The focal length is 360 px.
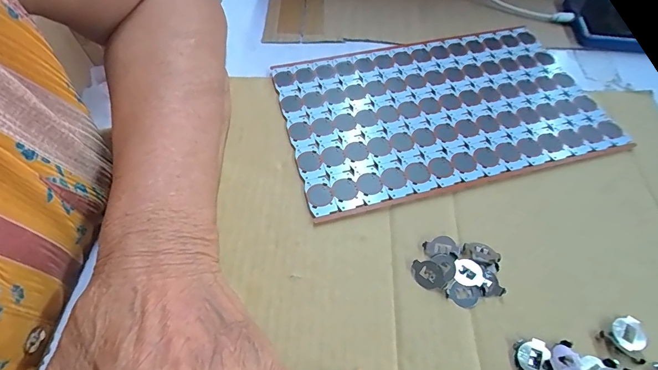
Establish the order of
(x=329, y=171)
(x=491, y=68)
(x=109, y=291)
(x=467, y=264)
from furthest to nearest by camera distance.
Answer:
1. (x=491, y=68)
2. (x=329, y=171)
3. (x=467, y=264)
4. (x=109, y=291)

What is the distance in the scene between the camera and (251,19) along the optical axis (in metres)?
0.362

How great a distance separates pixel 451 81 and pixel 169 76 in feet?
0.732

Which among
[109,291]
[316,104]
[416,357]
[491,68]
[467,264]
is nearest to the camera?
[109,291]

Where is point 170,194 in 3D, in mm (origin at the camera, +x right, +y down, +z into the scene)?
(-85, 5, 195)

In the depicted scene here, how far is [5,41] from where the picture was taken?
0.171 metres

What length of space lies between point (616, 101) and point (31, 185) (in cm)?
44.0

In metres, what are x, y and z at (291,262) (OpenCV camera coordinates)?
(-0.023, 0.048, 0.225)

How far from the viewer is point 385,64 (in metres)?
0.320

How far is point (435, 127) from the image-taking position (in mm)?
286

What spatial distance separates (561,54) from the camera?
0.354m

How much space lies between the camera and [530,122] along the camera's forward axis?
11.44 inches

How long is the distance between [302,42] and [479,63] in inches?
6.47

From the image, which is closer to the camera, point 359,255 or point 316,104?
point 359,255

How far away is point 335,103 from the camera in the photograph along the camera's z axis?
0.294m

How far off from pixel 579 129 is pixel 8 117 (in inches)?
14.61

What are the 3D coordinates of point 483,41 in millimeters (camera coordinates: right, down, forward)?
(146, -135, 344)

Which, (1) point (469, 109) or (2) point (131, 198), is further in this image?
(1) point (469, 109)

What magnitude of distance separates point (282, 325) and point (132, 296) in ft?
0.262

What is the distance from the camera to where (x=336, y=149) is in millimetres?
272

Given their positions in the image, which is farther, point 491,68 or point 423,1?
point 423,1

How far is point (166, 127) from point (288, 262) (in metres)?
0.108

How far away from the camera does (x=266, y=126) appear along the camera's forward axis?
0.935ft
